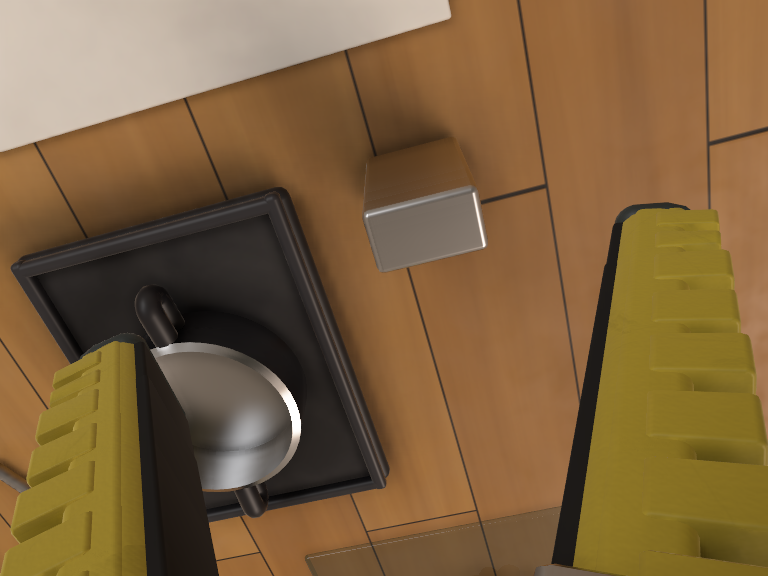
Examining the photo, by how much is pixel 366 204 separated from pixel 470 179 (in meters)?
0.042

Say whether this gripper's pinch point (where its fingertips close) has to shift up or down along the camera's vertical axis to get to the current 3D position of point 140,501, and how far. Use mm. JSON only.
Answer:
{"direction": "down", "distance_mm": 23}

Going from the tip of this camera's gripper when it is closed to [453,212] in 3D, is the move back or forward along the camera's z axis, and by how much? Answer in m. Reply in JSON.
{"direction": "forward", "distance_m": 0.090}

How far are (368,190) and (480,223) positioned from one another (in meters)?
0.051

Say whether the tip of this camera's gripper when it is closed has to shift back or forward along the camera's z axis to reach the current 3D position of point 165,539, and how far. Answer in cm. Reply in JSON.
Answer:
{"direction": "back", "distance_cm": 5.7}

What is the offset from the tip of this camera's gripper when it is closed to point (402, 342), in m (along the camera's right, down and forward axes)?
(0.011, 0.023, 0.211)

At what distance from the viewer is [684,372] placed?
7.9 cm

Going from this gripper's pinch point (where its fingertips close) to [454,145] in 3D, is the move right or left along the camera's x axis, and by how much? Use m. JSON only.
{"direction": "right", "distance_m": 0.033}

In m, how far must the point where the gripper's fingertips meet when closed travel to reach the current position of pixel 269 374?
0.171

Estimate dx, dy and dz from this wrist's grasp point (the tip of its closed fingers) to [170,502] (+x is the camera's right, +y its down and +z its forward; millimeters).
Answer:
(-33, 25, -46)

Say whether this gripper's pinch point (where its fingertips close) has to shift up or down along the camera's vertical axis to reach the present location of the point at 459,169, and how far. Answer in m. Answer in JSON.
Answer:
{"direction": "up", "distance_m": 0.057}

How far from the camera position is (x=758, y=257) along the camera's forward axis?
0.326 meters

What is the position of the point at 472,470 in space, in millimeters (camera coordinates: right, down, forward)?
(59, 121, 399)

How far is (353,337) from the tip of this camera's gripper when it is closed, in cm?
21.1

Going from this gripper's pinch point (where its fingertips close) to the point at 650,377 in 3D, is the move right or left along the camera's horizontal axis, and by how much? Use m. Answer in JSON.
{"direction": "right", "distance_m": 0.036}

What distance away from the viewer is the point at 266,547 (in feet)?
1.423

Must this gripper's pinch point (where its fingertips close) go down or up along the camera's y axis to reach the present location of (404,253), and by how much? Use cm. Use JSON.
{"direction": "up", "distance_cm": 2.2}

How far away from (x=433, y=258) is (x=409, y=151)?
0.073 metres

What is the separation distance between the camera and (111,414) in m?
0.109

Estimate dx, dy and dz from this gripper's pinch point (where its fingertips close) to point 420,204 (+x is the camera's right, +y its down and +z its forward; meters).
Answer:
(0.014, -0.040, 0.089)
